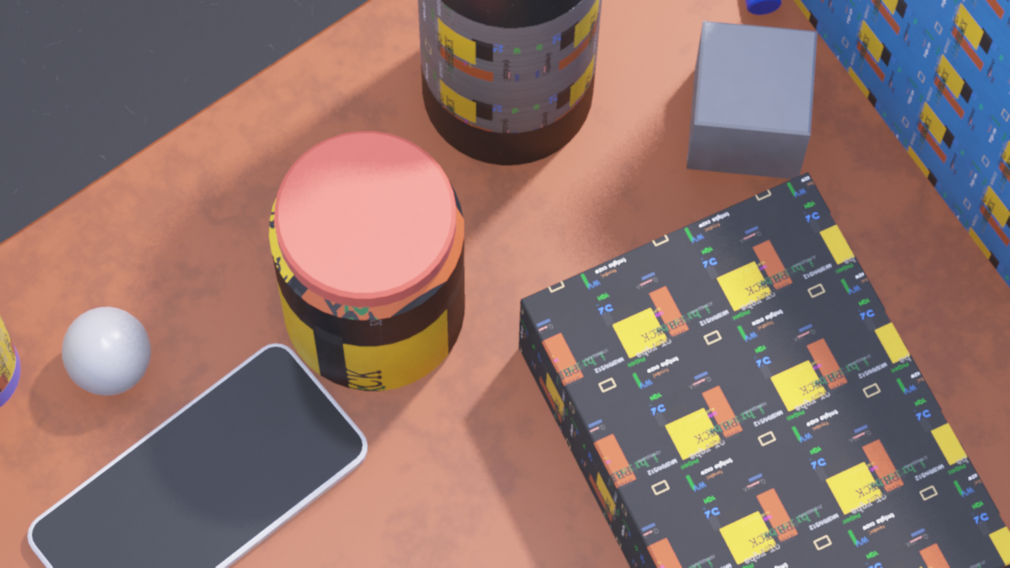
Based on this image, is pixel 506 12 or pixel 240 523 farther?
pixel 240 523

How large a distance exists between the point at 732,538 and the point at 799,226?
15.8 centimetres

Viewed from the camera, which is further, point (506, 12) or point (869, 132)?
point (869, 132)

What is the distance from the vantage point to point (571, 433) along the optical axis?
1.301m

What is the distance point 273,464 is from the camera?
131.2 cm

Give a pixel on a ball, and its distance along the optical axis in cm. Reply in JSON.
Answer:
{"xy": [106, 351], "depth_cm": 129.7}

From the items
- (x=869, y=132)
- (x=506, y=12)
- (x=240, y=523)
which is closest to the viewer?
(x=506, y=12)

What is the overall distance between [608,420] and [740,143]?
0.561 ft

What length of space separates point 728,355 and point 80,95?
3.038ft

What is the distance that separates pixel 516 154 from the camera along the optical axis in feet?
4.482

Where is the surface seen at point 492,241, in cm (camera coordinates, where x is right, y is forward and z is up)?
(-0.6, 136.4, 2.2)

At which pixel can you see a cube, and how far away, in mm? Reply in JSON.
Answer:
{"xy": [752, 99], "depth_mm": 1331}

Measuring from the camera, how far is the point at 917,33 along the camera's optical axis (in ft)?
4.238

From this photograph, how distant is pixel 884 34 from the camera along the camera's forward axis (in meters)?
1.329

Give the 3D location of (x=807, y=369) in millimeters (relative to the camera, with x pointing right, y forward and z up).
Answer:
(141, 1268, -40)

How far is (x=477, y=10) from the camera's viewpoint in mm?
1224

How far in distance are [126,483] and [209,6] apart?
853 mm

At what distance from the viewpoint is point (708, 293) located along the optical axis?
1282 millimetres

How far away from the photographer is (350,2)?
2103 mm
